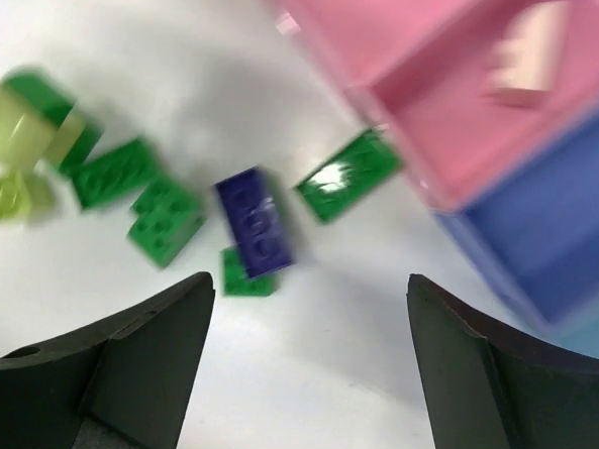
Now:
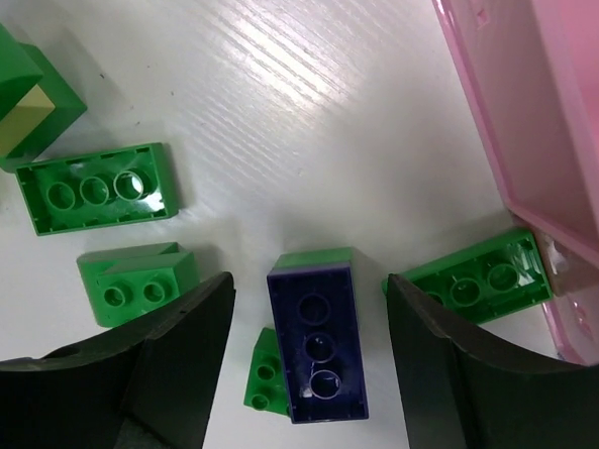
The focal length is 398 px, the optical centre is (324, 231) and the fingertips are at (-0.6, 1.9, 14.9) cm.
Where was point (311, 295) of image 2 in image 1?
[241, 190]
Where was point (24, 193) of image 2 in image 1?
[76, 189]
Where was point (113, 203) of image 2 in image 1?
[123, 181]
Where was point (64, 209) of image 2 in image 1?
[94, 191]
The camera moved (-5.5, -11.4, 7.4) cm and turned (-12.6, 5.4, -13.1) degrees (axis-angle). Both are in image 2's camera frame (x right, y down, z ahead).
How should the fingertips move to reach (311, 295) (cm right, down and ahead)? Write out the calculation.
Same point in image 1: (241, 190)
Lens distortion: small
Without the rotation = (241, 190) rotated by (12.6, -5.4, 13.1) degrees = (218, 72)
Disparity in y = 72 − 295 = -223 px
Pixels from centre = 72 − 231 = -159 px
Depth = (focal length × move down − pixels from centre × move ahead) ÷ disparity = (398 × (-11.4) − (-159) × 7.4) ÷ (-223) = (-4537.2 − (-1176.6)) ÷ (-223) = -3360.6 ÷ (-223) = 15.1 cm
Right of the camera = (x − centre x) × depth ÷ focal length = (311 − 324) × 15.1 ÷ 398 = -0.5 cm
Down from the camera = (y − centre y) × depth ÷ focal length = (295 − 231) × 15.1 ÷ 398 = 2.4 cm
From the fingertips = (right, down, depth) − fingertips = (-0.5, 2.4, 15.1) − (-0.6, 1.9, 14.9) = (0.1, 0.5, 0.2) cm
Between the fingers? yes
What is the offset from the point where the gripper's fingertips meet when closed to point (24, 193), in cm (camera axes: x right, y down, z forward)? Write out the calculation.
Same point in image 1: (76, 189)
Lens distortion: small
Without the rotation = (76, 189) rotated by (12.6, -5.4, 13.1) degrees = (30, 22)
Disparity in y = 22 − 193 = -171 px
Pixels from centre = 22 − 231 = -209 px
Depth = (focal length × move down − pixels from centre × move ahead) ÷ disparity = (398 × (-11.4) − (-209) × 7.4) ÷ (-171) = (-4537.2 − (-1546.6)) ÷ (-171) = -2990.6 ÷ (-171) = 17.5 cm
Right of the camera ≈ -13.4 cm
Down from the camera ≈ -1.7 cm
From the fingertips = (right, down, depth) − fingertips = (-13.4, -1.7, 17.5) − (-0.6, 1.9, 14.9) = (-12.8, -3.6, 2.6) cm
Between the fingers? no
